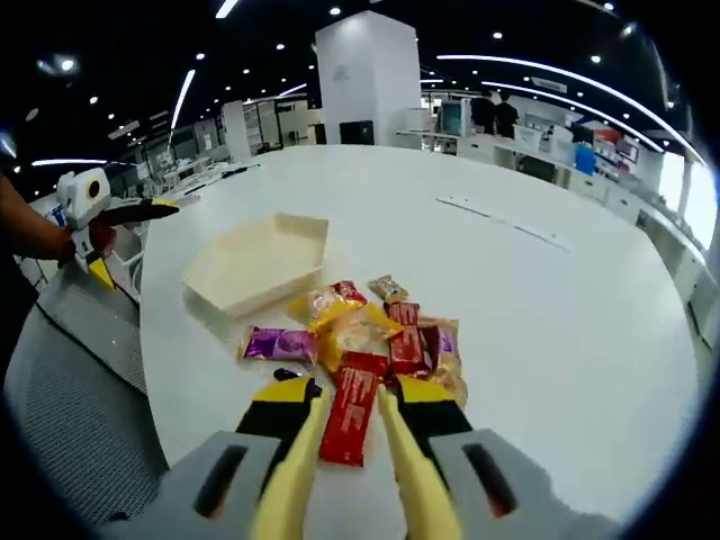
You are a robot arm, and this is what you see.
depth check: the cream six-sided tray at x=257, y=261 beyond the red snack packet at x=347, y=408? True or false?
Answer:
True
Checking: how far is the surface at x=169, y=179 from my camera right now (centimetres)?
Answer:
371.8 centimetres
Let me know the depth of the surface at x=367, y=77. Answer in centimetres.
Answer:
213.4 centimetres
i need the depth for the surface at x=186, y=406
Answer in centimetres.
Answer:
15.2 centimetres
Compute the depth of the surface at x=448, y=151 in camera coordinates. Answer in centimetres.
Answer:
293.2 centimetres
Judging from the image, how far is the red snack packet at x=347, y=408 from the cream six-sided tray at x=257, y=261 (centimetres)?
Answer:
24.9 centimetres
